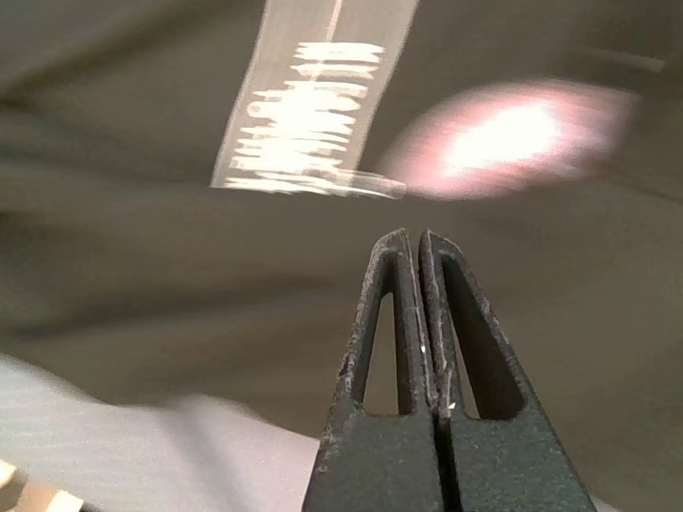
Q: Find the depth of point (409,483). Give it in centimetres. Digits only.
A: 7.2
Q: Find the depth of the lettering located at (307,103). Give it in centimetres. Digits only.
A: 19.5
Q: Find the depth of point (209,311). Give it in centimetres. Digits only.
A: 19.8
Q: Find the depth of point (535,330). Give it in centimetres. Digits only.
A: 18.2
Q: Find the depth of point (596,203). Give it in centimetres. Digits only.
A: 17.5
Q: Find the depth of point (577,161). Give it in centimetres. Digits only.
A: 17.6
